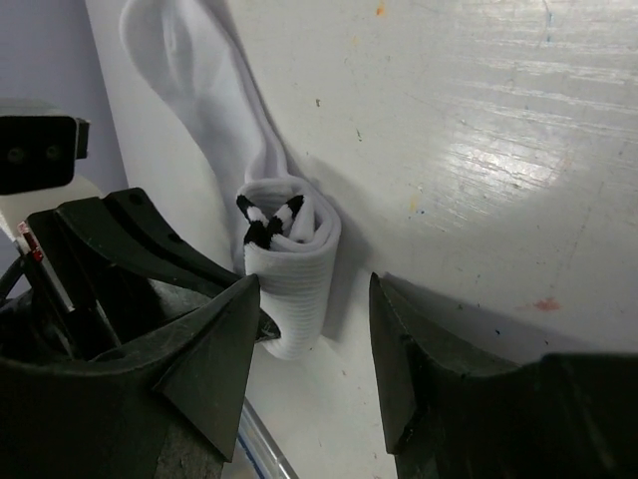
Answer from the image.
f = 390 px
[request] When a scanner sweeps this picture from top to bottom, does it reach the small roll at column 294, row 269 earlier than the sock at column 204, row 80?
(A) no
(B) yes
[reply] (A) no
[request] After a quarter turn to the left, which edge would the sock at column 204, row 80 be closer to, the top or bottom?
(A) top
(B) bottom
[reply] (B) bottom
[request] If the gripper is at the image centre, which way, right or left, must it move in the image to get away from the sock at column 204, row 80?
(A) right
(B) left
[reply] (A) right
